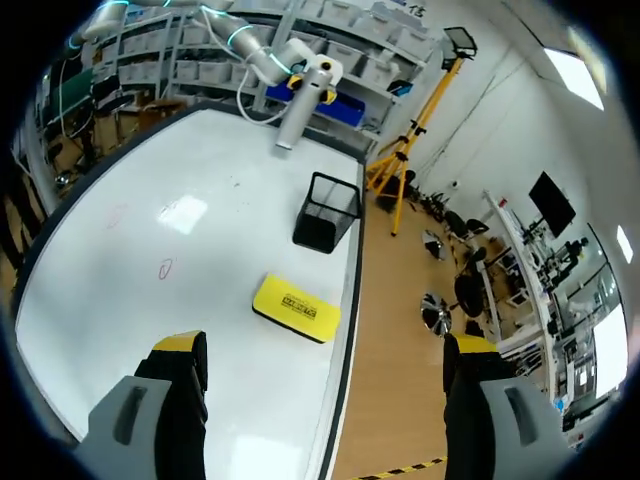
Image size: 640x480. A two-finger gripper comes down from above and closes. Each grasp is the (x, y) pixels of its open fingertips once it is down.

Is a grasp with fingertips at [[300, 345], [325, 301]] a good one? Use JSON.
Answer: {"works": true}

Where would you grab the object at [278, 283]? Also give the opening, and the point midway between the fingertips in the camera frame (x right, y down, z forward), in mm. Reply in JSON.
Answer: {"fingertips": [[283, 339], [307, 291]], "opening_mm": 79, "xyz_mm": [-39, 91, 267]}

